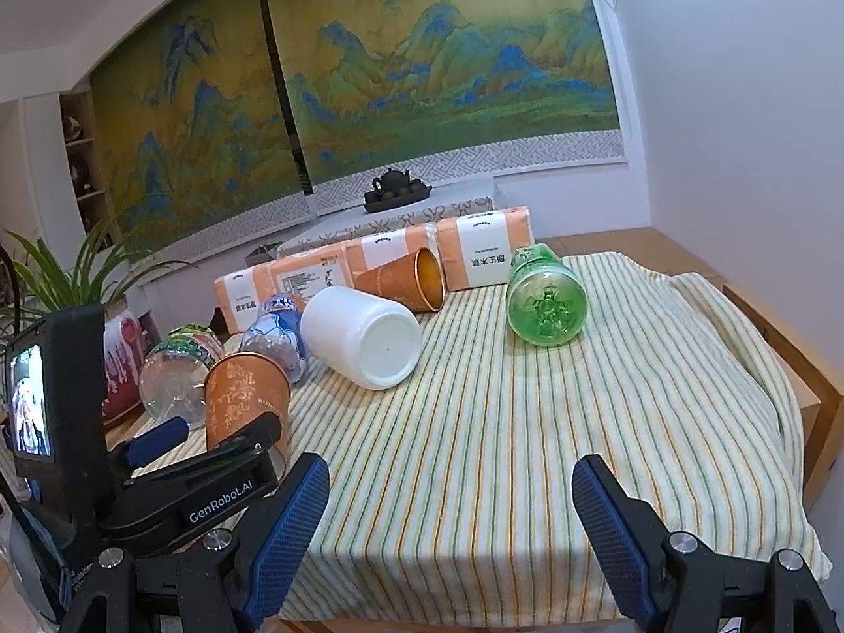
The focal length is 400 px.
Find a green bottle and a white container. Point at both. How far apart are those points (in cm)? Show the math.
Green bottle: pixel (546, 301), depth ≈ 31.0 cm
White container: pixel (365, 337), depth ≈ 28.9 cm
Difference across the image ≈ 14.0 cm
Depth difference = 31.0 − 28.9 = 2.1 cm
Straight-line distance = √(difference across the image² + depth difference²) = √(14.0² + 2.1²) = 14.2 cm
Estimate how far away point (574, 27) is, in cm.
126.1
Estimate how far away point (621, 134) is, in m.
1.485
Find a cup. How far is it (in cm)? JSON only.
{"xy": [412, 280], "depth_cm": 40.8}
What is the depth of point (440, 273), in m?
0.456
